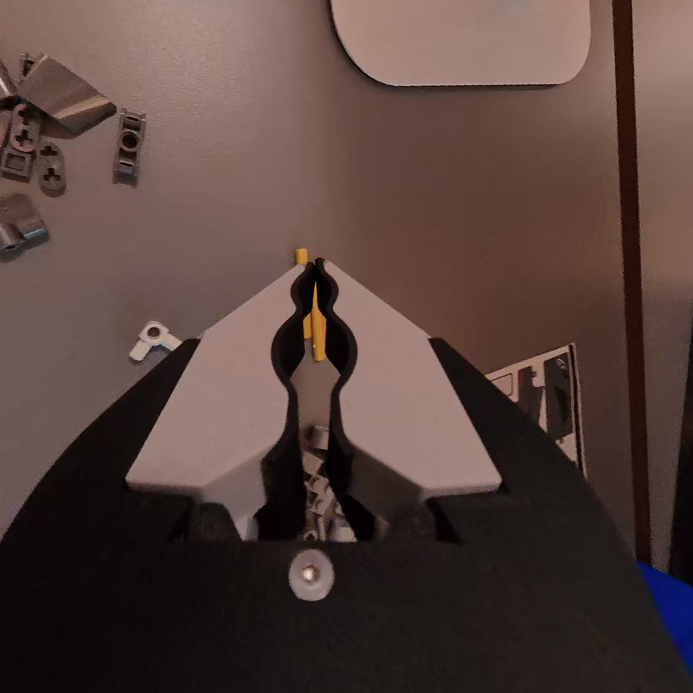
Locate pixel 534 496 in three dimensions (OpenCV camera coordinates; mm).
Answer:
(29, 23, 68)

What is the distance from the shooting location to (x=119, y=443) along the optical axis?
69mm

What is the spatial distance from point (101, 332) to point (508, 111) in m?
0.228

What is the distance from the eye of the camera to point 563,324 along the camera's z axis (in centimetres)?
26.0

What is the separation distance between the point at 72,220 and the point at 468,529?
149 millimetres

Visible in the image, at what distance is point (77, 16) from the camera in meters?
0.115

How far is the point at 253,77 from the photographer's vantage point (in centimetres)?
14.5

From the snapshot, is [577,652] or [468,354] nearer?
[577,652]

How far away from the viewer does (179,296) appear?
0.150 metres

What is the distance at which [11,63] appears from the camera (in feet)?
0.362

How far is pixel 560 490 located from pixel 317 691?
46 millimetres

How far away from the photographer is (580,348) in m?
0.272

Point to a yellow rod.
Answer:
(317,334)

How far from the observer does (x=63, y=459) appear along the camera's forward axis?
0.066m

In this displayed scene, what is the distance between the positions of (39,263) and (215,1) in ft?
0.388

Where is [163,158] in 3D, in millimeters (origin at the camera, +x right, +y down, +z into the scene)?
(-70, -71, 137)

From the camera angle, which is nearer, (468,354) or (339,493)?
(339,493)

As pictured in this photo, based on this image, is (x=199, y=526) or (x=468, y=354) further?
(x=468, y=354)
